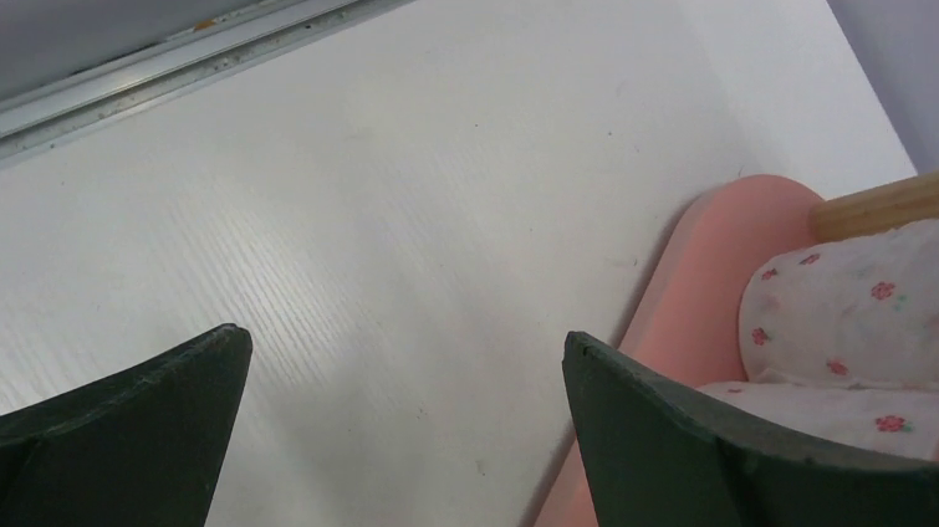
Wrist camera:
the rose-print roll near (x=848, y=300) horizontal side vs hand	right
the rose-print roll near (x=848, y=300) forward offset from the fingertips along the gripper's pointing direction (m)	0.077
